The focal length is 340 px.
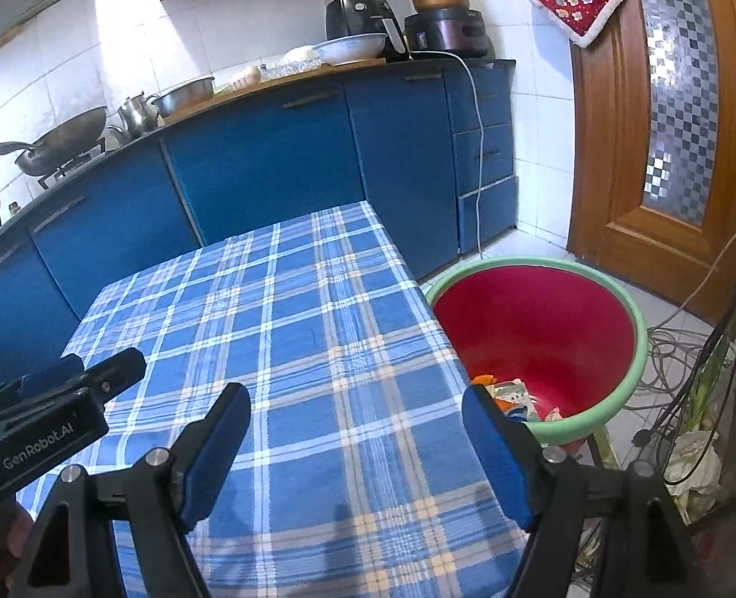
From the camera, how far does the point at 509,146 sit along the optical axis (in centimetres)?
120.9

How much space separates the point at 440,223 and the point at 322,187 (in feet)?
1.632

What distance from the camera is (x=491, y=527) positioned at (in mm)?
153

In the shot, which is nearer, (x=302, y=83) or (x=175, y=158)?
(x=175, y=158)

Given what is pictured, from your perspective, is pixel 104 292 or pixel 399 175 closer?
pixel 104 292

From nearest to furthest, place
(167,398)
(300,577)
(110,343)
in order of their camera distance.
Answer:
(300,577) < (167,398) < (110,343)

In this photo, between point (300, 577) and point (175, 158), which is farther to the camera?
point (175, 158)

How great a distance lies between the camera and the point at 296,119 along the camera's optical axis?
0.721m

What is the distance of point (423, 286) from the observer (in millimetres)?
1255

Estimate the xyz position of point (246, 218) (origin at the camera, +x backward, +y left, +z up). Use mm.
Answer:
(-768, 296, 197)

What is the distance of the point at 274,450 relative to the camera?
0.225 meters

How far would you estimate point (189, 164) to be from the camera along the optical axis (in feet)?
2.061

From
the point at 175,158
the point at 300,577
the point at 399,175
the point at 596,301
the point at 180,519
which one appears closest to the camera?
the point at 180,519

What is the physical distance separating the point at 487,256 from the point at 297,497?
1301mm

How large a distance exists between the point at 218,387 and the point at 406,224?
899mm

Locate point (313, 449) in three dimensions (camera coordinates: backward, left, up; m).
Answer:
(-0.221, 0.039, -0.108)

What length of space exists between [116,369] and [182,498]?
4.32 inches

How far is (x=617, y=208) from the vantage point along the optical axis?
0.930 metres

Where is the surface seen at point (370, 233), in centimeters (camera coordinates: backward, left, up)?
(-46.4, -0.3, 9.2)

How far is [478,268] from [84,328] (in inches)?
25.34

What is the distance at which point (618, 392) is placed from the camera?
21.6cm

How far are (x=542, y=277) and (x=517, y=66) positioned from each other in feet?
3.719

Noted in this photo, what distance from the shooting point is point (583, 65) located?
2.396 feet
